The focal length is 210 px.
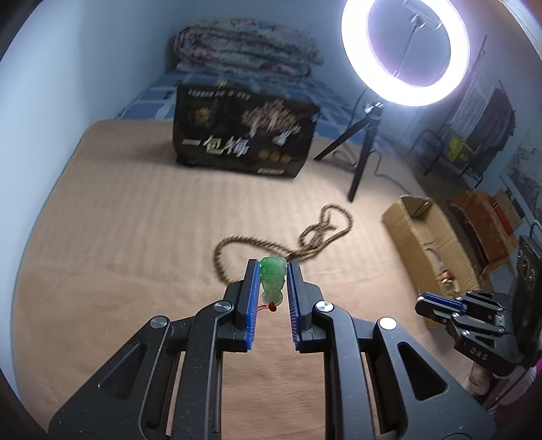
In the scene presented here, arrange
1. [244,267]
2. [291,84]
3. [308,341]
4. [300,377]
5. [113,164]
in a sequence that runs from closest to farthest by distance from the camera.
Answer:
[308,341]
[300,377]
[244,267]
[113,164]
[291,84]

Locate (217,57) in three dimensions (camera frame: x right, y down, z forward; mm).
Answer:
(-252, -733, 754)

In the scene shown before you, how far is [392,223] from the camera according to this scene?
35.6 centimetres

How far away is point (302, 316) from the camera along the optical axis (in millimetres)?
73

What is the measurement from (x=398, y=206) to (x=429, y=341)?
25.9cm

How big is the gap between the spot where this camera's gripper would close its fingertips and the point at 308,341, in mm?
68

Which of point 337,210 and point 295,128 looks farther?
point 337,210

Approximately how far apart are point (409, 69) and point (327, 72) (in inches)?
54.21

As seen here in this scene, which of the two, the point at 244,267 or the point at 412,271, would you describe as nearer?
the point at 244,267

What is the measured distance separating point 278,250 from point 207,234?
10.0 centimetres

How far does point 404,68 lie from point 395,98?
6.5 cm

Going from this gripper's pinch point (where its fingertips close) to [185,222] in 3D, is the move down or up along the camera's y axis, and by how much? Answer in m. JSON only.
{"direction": "up", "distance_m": 0.022}

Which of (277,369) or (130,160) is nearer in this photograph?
(277,369)

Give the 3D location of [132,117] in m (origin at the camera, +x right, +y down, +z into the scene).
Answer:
(-0.385, -0.267, 0.439)

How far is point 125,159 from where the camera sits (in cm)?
31.5

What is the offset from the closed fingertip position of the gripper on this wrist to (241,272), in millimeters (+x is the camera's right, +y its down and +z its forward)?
(-37, 38, 120)

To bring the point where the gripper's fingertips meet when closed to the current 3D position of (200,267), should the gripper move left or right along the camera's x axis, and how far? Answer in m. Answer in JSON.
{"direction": "left", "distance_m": 0.087}

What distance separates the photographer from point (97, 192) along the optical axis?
0.252 m

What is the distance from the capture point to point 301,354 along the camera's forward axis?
199 millimetres

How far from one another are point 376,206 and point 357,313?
254 mm

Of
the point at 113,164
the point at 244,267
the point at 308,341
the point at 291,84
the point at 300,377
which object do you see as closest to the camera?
the point at 308,341

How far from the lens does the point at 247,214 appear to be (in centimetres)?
31.2

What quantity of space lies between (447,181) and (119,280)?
8.650 ft

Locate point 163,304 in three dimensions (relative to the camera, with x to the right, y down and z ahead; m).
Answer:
(-0.122, 0.102, 0.196)

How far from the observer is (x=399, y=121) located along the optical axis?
1.666 meters

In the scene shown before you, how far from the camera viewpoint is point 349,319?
6.9cm

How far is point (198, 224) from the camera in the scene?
0.277 metres
